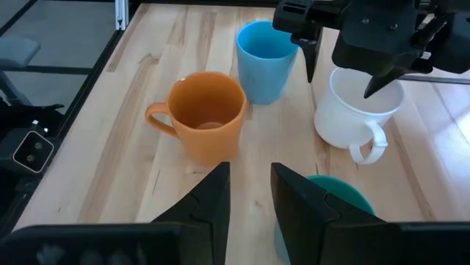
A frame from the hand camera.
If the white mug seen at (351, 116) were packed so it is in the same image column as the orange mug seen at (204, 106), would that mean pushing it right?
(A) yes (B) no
B
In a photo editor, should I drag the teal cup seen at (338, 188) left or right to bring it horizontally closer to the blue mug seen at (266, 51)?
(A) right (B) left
B
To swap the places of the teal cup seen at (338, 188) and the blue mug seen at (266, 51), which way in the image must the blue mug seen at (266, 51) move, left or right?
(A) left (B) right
B
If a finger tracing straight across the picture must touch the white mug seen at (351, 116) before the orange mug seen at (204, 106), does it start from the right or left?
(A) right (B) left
A
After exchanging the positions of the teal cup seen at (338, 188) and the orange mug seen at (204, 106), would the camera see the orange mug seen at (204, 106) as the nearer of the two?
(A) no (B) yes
B
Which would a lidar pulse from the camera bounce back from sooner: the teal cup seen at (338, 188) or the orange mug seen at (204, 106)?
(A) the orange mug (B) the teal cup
B
